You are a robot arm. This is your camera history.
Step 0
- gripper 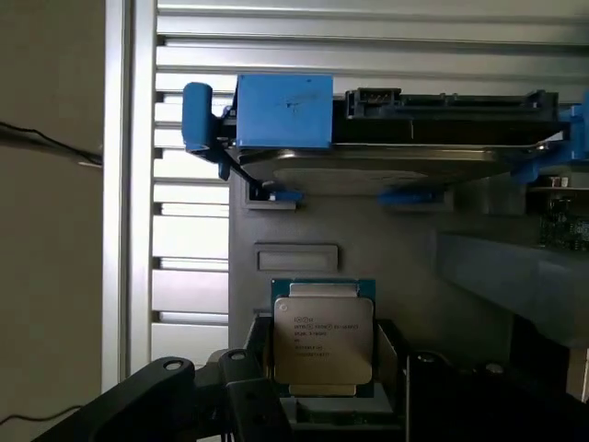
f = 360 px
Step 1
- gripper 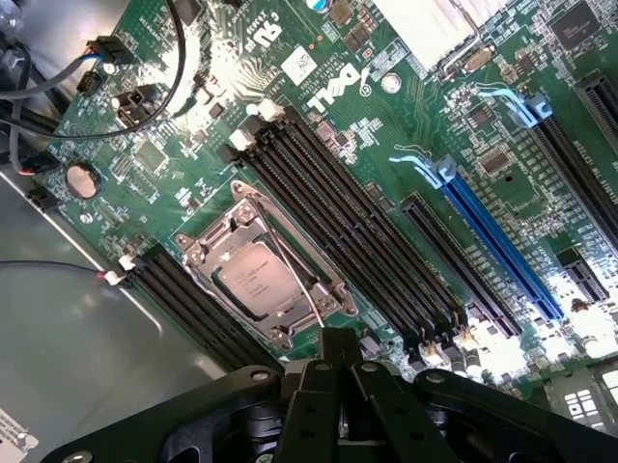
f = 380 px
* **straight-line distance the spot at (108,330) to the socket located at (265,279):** 0.11m
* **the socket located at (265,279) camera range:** 0.22m
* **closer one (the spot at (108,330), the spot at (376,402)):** the spot at (376,402)
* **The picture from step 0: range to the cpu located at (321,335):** 0.14m
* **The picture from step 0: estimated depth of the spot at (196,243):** 0.26m
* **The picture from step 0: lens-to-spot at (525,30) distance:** 0.25m
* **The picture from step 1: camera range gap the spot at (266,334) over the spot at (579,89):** 0.10m
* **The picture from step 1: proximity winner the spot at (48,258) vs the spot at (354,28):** the spot at (354,28)
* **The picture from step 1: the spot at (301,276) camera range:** 0.22m
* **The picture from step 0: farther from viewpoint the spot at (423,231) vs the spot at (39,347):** the spot at (39,347)
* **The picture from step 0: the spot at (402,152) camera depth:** 0.10m
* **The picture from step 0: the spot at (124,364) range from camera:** 0.26m
